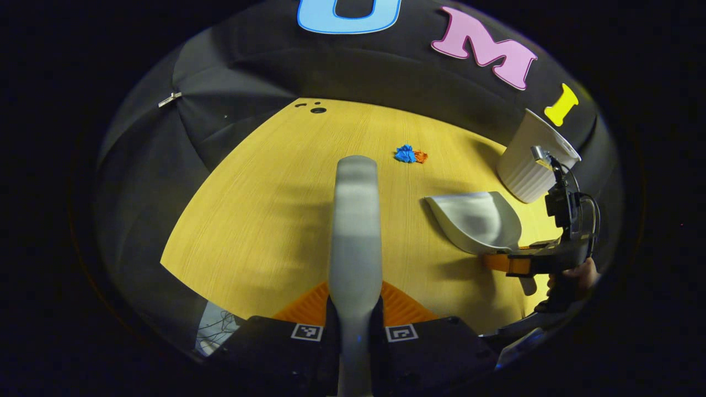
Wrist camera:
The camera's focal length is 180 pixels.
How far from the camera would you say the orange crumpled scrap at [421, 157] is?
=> 0.379 m
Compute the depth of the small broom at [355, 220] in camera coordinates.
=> 0.121 m
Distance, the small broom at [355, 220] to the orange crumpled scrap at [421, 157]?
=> 0.329 m
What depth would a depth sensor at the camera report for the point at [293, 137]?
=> 0.413 m
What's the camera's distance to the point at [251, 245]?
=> 0.236 m
